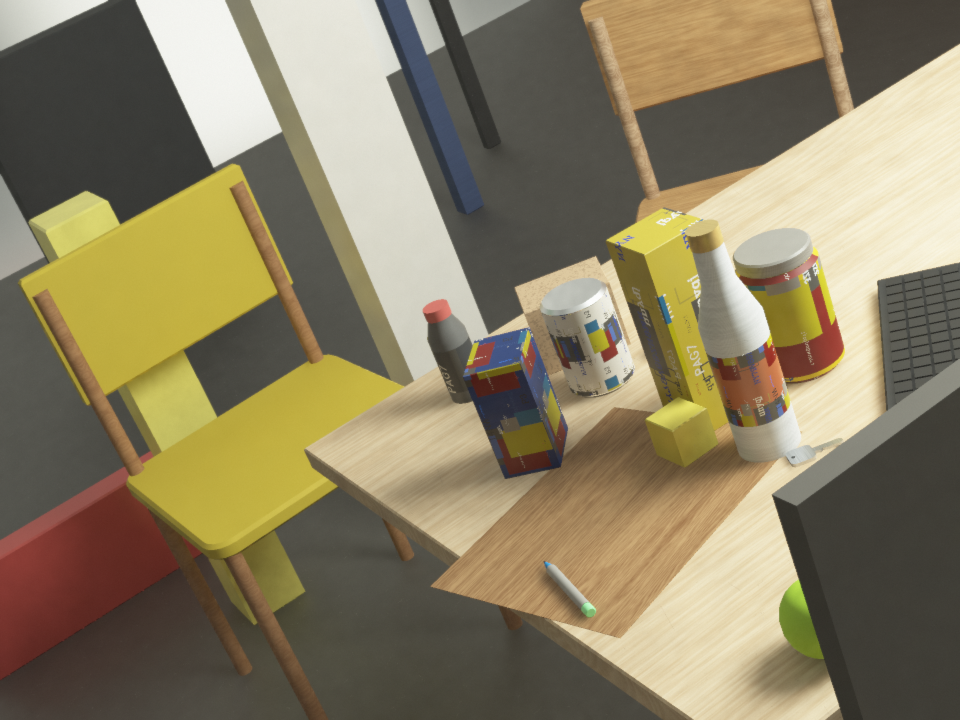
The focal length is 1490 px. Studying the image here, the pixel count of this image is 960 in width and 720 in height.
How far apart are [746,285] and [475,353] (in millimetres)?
274

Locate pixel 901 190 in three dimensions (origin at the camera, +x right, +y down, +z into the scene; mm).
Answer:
(499, -201, 1757)

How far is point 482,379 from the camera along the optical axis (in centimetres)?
144.7

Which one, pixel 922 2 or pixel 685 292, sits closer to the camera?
pixel 685 292

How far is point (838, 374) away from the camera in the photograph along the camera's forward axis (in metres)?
1.455

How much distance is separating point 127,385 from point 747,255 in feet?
4.915

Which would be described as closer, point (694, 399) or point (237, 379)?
point (694, 399)

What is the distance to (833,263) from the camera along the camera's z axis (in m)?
1.658

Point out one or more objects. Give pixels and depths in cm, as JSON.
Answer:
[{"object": "box", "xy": [516, 403], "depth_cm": 145.5}, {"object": "pen", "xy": [570, 590], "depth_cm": 128.6}]

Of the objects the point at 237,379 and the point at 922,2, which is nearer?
the point at 237,379

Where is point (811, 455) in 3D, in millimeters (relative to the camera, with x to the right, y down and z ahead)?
(300, 87, 1346)

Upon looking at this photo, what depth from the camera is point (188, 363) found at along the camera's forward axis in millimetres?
2685

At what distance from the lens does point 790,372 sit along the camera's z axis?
1457 millimetres

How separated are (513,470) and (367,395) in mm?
1032

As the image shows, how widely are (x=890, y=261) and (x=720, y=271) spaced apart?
0.400 meters

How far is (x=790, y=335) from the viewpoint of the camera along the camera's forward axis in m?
1.434

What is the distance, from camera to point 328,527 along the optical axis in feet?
10.194

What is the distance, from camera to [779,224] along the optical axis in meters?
1.793
